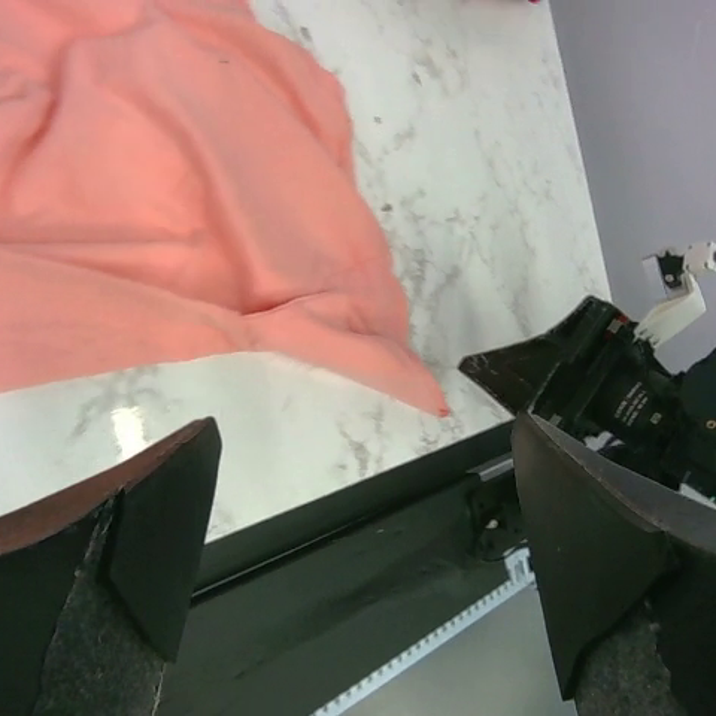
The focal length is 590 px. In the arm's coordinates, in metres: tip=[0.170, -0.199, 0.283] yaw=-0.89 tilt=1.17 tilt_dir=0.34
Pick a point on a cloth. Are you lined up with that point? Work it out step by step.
Cloth: at (120, 190)
Spot straight below the gripper: (98, 452)
Offset right in the image ≈ 0.000 m
Offset up in the image ≈ 0.175 m
Image right, in the arm's axes = (cos(yaw), sin(yaw)) = (cos(-0.89), sin(-0.89)) = (0.629, -0.777)
Image up, in the arm's axes = (-sin(yaw), cos(yaw)) = (0.777, 0.629)
Move = offset right · image right + offset up · image up = 0.000 · (0.629, -0.777) + 0.175 · (0.777, 0.629) = (0.136, 0.110) m
Goal = tip + move = (0.170, -0.199) + (0.136, 0.110) = (0.306, -0.089) m
Length of the move = √(0.136² + 0.110²) = 0.175 m
Lined up (within 0.02 m)? 0.175 ≥ 0.02, so no
